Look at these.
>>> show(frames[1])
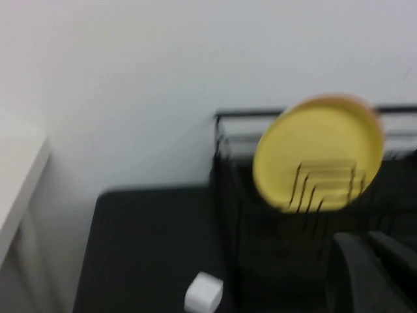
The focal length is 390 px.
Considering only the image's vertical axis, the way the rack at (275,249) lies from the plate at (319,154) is down.
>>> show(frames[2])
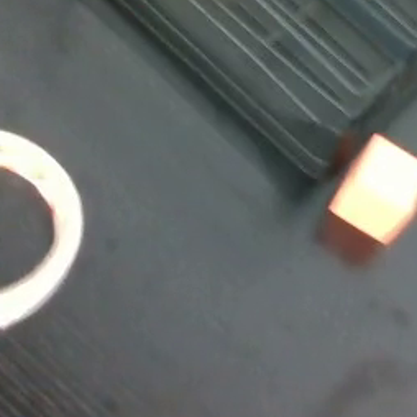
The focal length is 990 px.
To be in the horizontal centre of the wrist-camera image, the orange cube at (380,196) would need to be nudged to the left.
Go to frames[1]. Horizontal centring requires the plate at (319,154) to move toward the left.
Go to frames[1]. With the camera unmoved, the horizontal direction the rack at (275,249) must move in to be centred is left.
